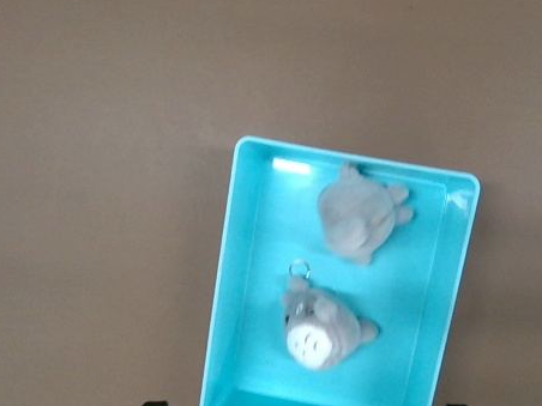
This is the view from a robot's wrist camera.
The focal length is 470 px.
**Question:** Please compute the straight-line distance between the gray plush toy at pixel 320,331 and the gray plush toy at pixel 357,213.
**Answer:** About 5.3 inches

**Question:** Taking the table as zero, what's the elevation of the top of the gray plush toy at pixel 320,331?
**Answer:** About 3.0 inches

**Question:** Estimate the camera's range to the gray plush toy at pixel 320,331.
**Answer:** About 19.9 inches

